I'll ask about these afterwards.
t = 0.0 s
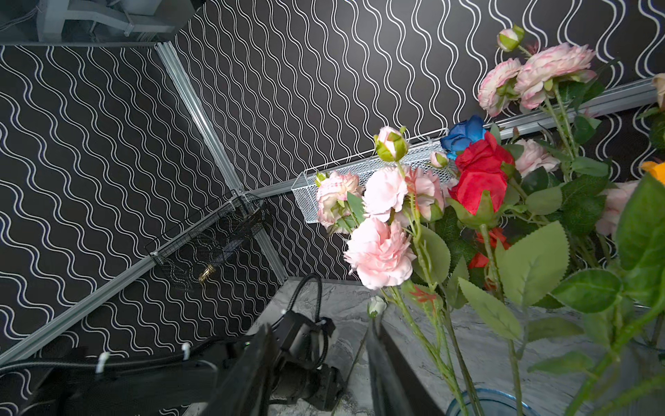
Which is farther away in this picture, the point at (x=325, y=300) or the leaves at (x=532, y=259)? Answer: point at (x=325, y=300)
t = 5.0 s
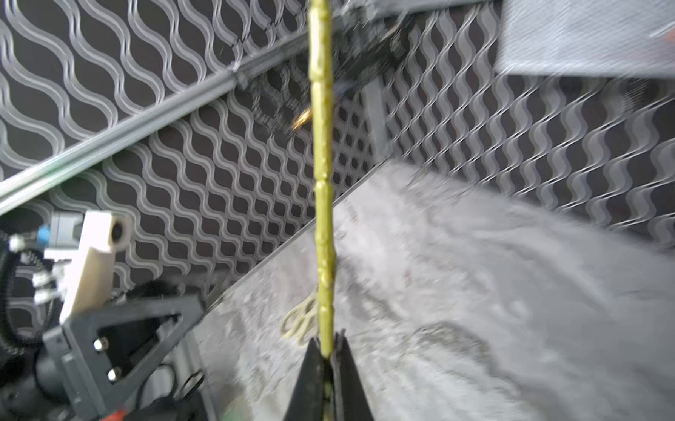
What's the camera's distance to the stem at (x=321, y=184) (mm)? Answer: 71
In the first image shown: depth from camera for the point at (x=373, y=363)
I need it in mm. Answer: 87
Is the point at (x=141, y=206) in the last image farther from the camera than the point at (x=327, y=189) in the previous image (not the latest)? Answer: Yes
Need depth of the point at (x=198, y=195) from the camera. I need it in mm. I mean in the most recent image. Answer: 539
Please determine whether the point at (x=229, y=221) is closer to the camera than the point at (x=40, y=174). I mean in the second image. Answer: No
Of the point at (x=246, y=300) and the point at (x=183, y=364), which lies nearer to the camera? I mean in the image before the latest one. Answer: point at (x=183, y=364)
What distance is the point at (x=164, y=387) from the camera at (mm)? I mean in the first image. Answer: 308
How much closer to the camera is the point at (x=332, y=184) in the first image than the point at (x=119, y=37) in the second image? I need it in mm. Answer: 58
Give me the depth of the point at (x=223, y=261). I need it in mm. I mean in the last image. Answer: 638
